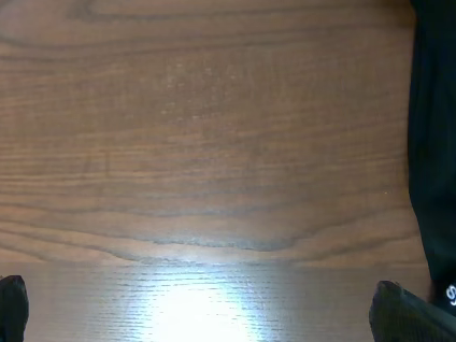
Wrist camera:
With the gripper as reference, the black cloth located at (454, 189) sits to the right.
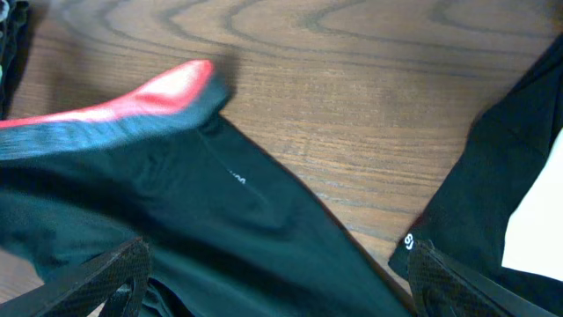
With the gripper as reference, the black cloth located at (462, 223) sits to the right.
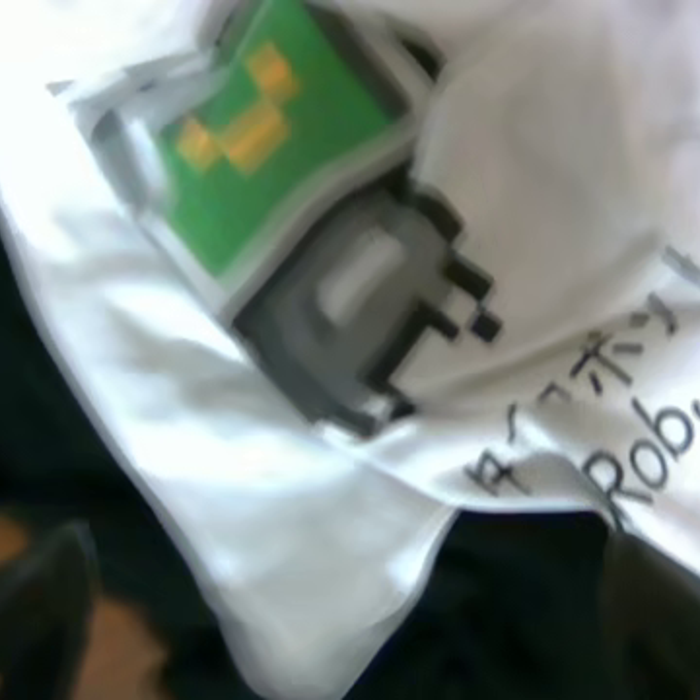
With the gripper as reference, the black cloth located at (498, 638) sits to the right.
